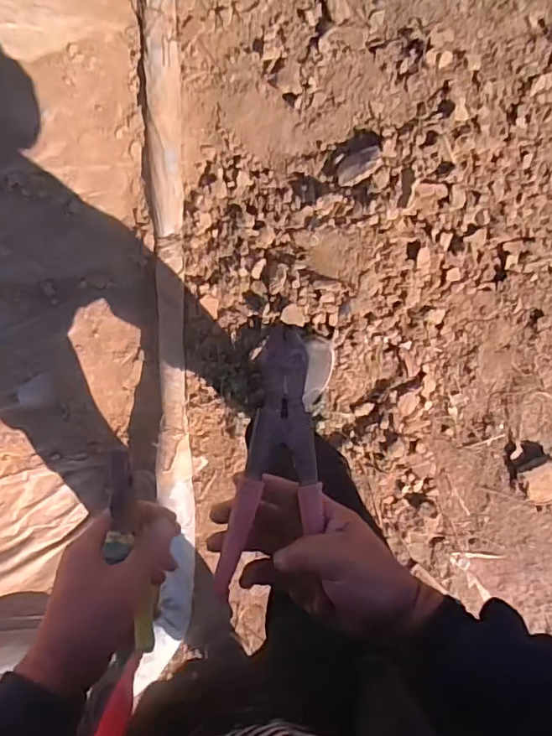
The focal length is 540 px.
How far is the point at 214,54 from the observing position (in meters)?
1.232

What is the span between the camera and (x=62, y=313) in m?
1.168

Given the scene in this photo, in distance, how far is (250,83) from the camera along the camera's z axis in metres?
1.213

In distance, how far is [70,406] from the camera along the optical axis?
118.5 centimetres

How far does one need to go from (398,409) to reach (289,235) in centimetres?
43.6

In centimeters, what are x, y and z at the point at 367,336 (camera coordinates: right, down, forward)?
(18.8, -6.5, 112.0)

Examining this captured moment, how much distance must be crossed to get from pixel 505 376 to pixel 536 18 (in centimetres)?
78.2

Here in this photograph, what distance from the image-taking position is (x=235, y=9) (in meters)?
1.220

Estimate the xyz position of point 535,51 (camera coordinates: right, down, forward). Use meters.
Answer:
(0.560, -0.683, 1.173)

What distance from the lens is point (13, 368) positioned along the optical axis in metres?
1.149

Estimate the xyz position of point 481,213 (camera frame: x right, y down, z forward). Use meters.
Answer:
(0.432, -0.325, 1.141)

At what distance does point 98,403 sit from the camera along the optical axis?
1.190m

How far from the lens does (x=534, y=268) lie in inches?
45.68

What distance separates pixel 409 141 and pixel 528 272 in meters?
0.373

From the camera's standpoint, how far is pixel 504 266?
115.2 cm

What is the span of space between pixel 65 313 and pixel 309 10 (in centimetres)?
84.6

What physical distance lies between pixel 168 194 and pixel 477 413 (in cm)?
81.1

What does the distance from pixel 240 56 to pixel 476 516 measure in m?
1.144
